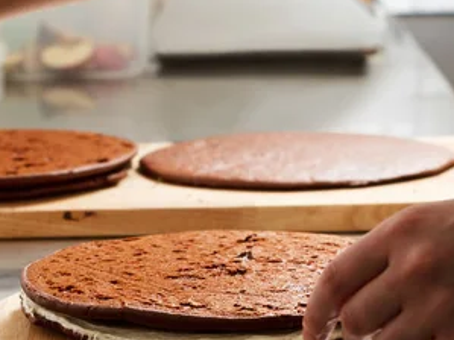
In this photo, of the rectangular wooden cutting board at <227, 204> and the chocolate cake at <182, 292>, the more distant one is the rectangular wooden cutting board.
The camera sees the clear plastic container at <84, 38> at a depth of 255 cm.
